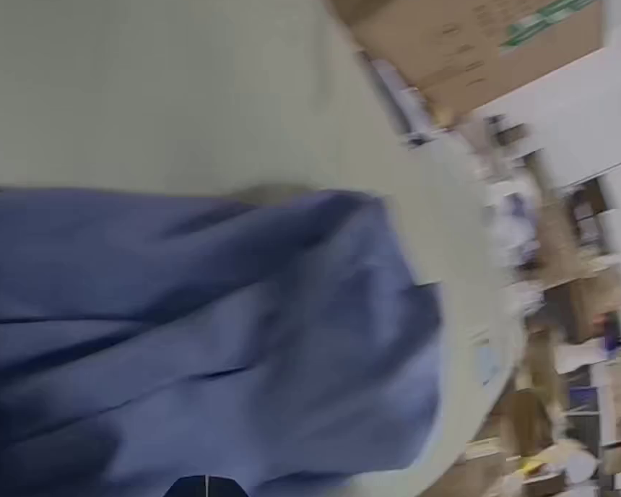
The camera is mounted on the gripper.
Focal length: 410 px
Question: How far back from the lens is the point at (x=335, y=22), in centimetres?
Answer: 57.7

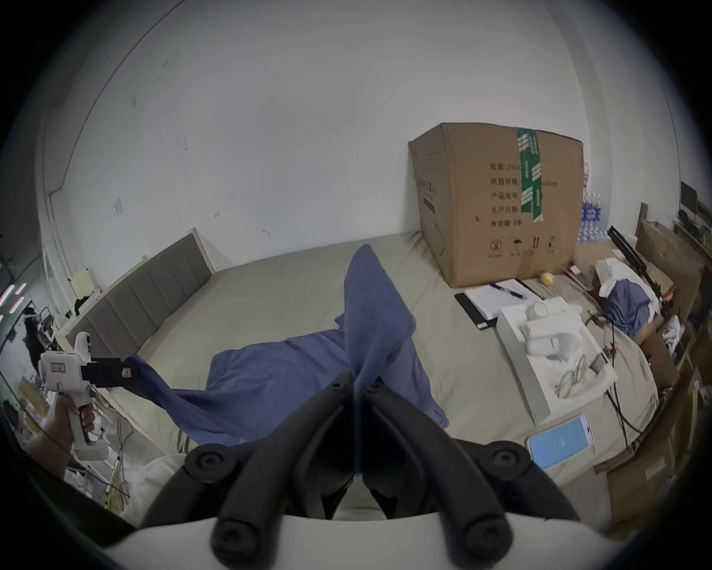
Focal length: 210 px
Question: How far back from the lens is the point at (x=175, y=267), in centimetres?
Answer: 103.6

